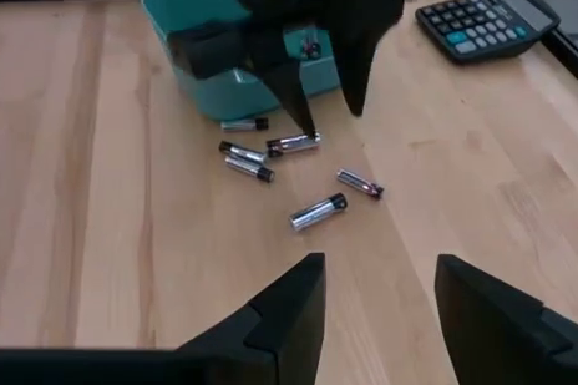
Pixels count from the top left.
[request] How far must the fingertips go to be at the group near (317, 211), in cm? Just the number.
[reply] 21.8
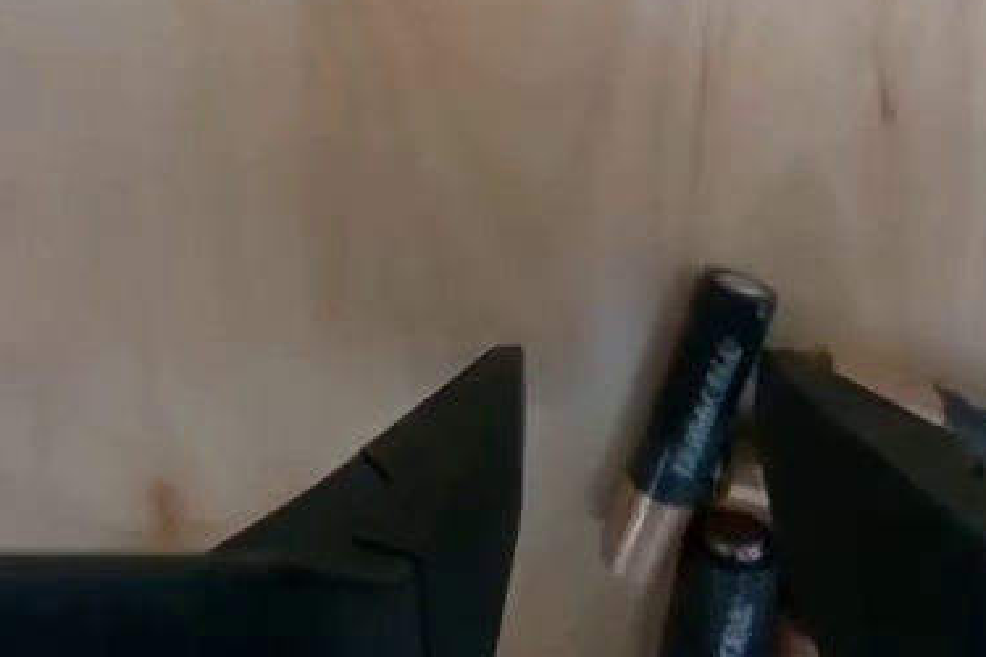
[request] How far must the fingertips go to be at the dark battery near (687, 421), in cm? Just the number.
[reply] 0.7
